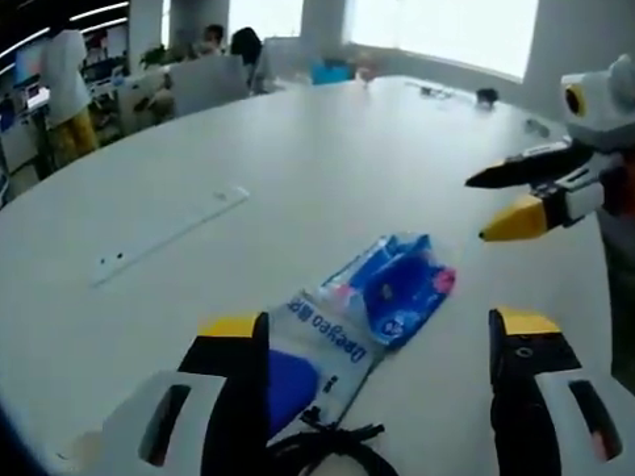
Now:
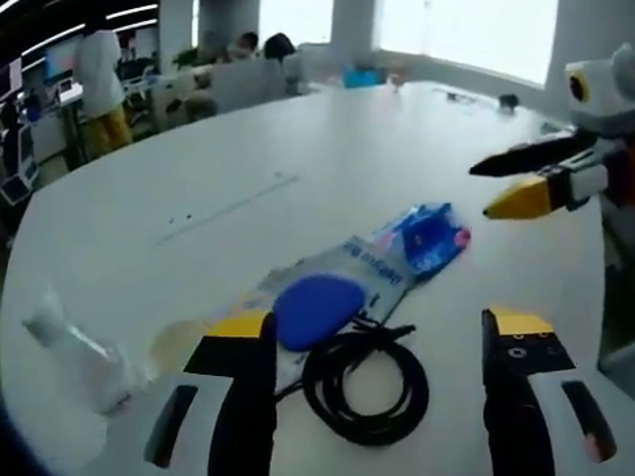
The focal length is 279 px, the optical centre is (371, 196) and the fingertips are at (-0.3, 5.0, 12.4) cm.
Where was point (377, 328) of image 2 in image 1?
[333, 429]
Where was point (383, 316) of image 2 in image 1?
[340, 410]
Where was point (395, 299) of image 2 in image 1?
[356, 382]
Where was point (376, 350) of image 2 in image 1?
[335, 454]
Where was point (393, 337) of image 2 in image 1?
[355, 439]
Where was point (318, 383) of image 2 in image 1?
out of view
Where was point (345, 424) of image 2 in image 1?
out of view
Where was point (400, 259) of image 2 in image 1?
[362, 325]
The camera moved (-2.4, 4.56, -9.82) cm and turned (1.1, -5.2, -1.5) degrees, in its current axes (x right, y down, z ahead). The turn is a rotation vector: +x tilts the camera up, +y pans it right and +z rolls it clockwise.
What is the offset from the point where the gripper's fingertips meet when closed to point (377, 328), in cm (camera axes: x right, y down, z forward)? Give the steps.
Same point in image 1: (333, 429)
Lens distortion: too large to triangulate
Estimated depth ≈ 24.6 cm
Right of the camera ≈ 0.6 cm
Down from the camera ≈ 12.5 cm
From the fingertips = (right, down, depth) − fingertips = (0.6, 12.5, 24.6) − (-0.3, 5.0, 12.4) = (0.9, 7.5, 12.2) cm
Would closing now pinch that exact spot? no
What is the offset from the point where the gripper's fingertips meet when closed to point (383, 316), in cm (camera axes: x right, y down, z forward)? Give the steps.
Same point in image 1: (340, 410)
Lens distortion: too large to triangulate
Estimated depth ≈ 27.6 cm
Right of the camera ≈ 1.2 cm
Down from the camera ≈ 12.6 cm
From the fingertips = (right, down, depth) − fingertips = (1.2, 12.6, 27.6) − (-0.3, 5.0, 12.4) = (1.5, 7.6, 15.2) cm
Would closing now pinch that exact spot? no
